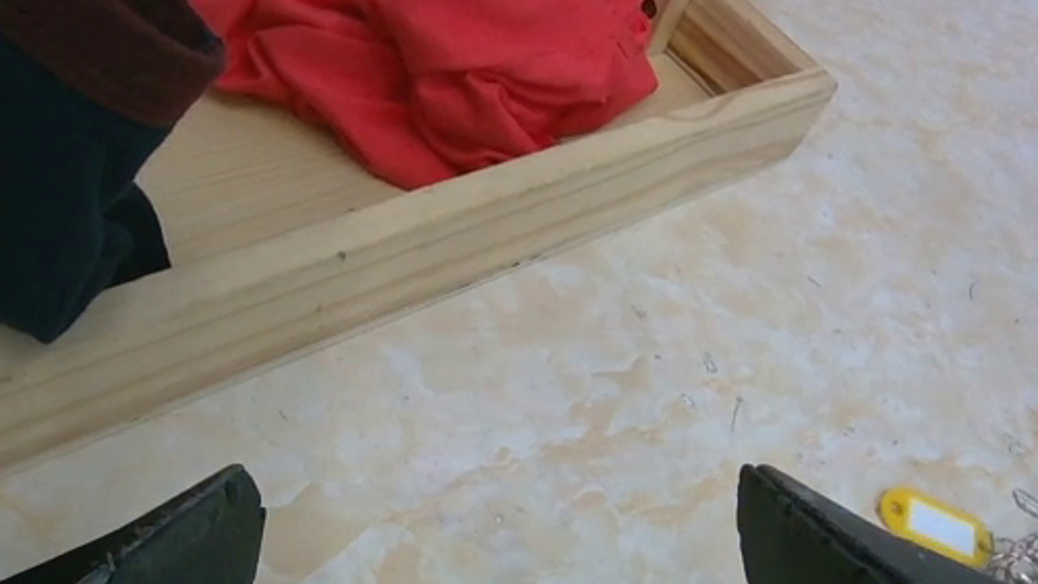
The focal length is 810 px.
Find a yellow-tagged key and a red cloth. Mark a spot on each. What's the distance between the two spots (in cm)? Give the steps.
Yellow-tagged key: at (914, 516), depth ≈ 33.1 cm
Red cloth: at (458, 27), depth ≈ 31.5 cm
Difference in the image plane ≈ 26.9 cm
Depth difference = 33.1 - 31.5 = 1.6 cm
Total distance = √(difference in the image plane² + depth difference²) = √(26.9² + 1.6²) = 26.9 cm
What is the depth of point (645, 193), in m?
0.370
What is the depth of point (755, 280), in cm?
38.8
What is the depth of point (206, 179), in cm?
32.8
